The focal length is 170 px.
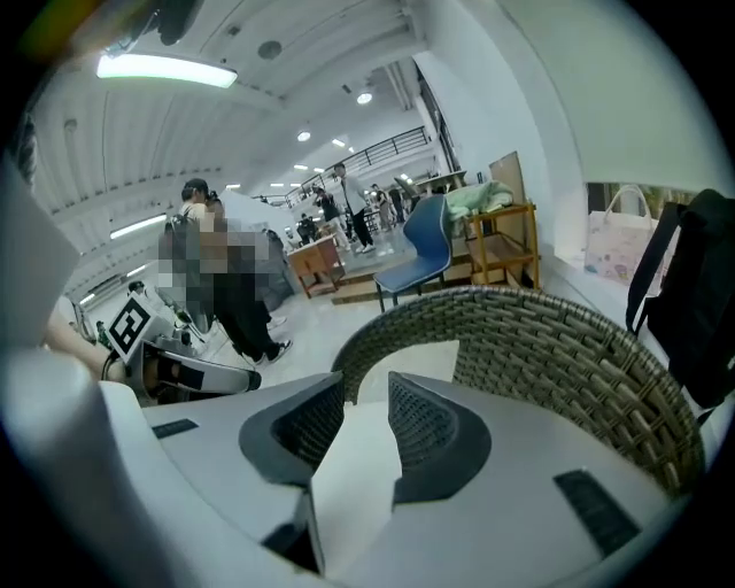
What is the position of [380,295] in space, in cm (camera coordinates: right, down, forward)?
(10.4, 2.5, 123.2)

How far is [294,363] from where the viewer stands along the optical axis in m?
1.27

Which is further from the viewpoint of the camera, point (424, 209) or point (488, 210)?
point (424, 209)

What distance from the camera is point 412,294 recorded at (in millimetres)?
1589

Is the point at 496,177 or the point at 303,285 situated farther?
the point at 303,285

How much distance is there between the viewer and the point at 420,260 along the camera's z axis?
1.13 m

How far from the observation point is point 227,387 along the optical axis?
131mm

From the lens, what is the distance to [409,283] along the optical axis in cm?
88.0

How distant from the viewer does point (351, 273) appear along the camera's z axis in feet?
7.51

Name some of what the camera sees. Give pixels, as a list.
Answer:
- cushion [355, 487]

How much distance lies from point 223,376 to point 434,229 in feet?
3.45

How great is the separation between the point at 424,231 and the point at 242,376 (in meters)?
1.12

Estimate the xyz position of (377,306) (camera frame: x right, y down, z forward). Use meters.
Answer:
(0.107, 0.134, 1.663)

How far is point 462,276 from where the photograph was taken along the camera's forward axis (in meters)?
1.41

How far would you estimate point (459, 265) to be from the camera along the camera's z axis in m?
1.60

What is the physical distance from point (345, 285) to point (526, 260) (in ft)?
6.33

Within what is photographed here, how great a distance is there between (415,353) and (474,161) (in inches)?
85.69

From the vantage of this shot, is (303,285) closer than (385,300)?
No
